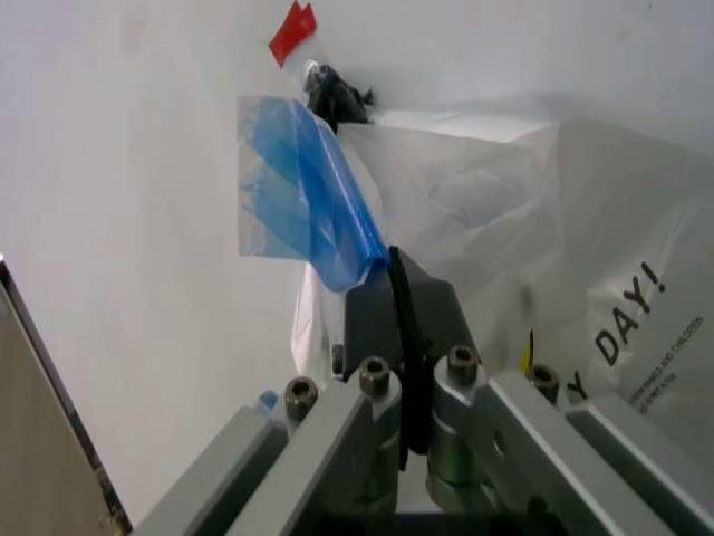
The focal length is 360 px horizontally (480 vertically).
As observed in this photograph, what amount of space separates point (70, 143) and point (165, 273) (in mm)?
249

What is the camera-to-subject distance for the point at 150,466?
27.22 inches

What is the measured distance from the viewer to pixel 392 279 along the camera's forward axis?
0.409ft

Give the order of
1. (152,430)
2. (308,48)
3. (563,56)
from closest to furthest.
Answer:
1. (563,56)
2. (308,48)
3. (152,430)

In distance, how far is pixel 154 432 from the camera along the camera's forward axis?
66.3 centimetres

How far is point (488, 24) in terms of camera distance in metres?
0.31

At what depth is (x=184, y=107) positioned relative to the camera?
18.84 inches

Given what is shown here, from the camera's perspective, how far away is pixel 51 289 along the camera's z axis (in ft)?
2.38

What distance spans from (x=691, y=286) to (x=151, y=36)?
2.013 ft

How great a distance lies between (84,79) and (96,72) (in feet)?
0.12

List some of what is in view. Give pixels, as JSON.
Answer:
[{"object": "blue film", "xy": [301, 206]}]

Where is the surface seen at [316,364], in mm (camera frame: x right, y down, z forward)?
(-43, 80, 411)

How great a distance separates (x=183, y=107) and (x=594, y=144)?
0.47 metres

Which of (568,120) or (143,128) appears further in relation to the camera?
(143,128)

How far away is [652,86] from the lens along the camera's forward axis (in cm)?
26.7

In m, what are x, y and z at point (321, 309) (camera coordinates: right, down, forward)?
(-0.036, 0.033, 0.402)

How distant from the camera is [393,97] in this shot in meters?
0.35

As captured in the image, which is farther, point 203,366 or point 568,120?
point 203,366
